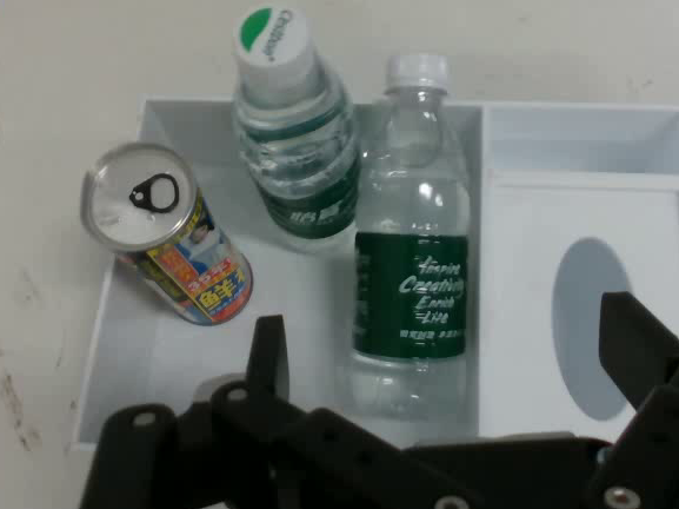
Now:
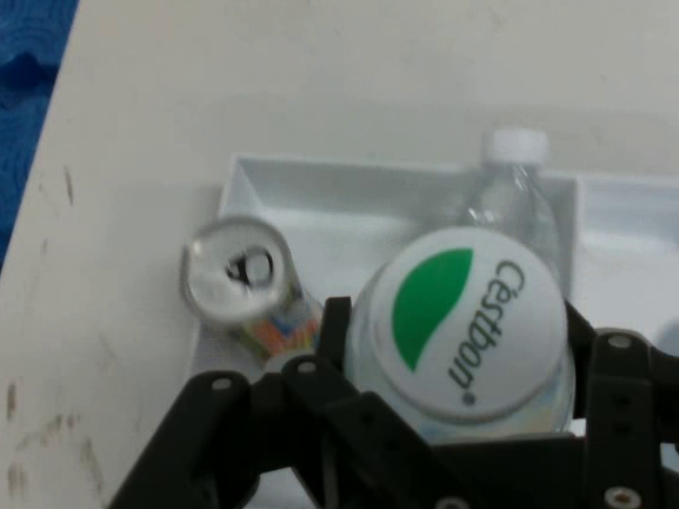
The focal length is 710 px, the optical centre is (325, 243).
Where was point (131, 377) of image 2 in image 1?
[53, 311]
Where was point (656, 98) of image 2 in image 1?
[572, 37]
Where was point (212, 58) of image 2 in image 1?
[141, 1]
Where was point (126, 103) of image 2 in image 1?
[53, 45]
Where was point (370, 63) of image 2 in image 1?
[298, 5]
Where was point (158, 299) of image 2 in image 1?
[82, 235]
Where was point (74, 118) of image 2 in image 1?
[1, 61]
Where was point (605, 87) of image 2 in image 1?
[524, 27]
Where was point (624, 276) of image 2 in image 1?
[537, 202]
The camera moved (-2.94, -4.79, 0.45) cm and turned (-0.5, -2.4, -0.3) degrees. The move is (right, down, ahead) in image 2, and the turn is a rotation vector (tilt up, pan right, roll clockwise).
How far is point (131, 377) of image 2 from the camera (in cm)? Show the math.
In image 1: (53, 311)
Lens distortion: small
With the camera's turn undone = (53, 311) rotated by (0.5, 2.4, 0.3) degrees = (86, 302)
Disparity in y = 302 − 377 = -75 px
Pixels from centre = 302 − 243 = 59 px
Depth = (focal length × move down − pixels from centre × move ahead) ÷ disparity = (710 × (-4.79) − 59 × 0.45) ÷ (-75) = (-3400.9 − 26.55) ÷ (-75) = -3427.45 ÷ (-75) = 45.7 cm
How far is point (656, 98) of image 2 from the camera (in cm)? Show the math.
In image 1: (572, 37)
Lens distortion: small
With the camera's turn undone = (572, 37) rotated by (0.5, 2.4, 0.3) degrees = (608, 28)
Disparity in y = 28 − 98 = -70 px
Pixels from centre = 28 − 243 = -215 px
Depth = (focal length × move down − pixels from centre × move ahead) ÷ disparity = (710 × (-4.79) − (-215) × 0.45) ÷ (-70) = (-3400.9 − (-96.75)) ÷ (-70) = -3304.15 ÷ (-70) = 47.2 cm
